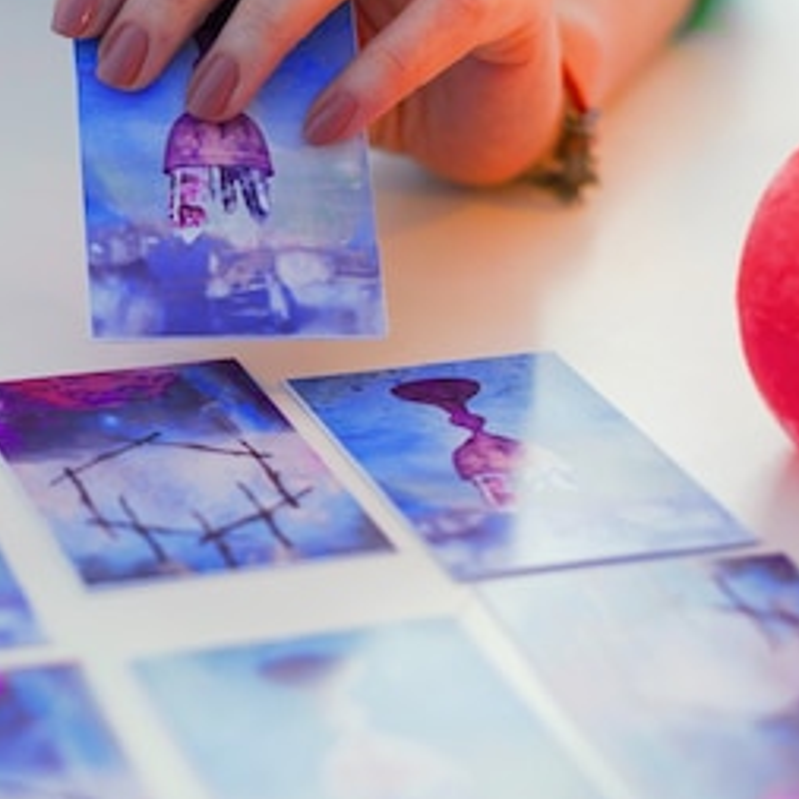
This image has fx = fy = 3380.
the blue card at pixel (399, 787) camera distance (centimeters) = 62
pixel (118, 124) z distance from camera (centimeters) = 76
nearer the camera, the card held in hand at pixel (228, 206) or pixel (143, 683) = pixel (143, 683)
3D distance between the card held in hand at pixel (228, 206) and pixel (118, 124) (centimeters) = 3
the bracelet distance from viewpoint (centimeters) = 86
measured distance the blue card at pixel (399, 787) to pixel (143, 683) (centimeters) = 6
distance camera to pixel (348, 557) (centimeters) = 68
